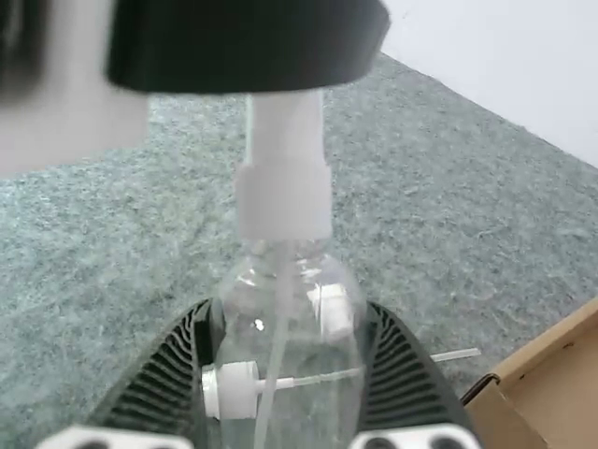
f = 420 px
1. whether the spot at pixel 373,208 is farther from the viewer than the spot at pixel 128,426
yep
2. How far apart, point to point, are the spot at pixel 128,426 and the spot at pixel 487,83? Write numbers in words.
fifty-four centimetres
3. Work out how far the spot at pixel 442,149 is from the spot at pixel 483,163. Write numbers in words.
four centimetres
4. Please tell me the depth of the spot at pixel 483,163 as seen from the camera. Write numbers in words.
forty-four centimetres
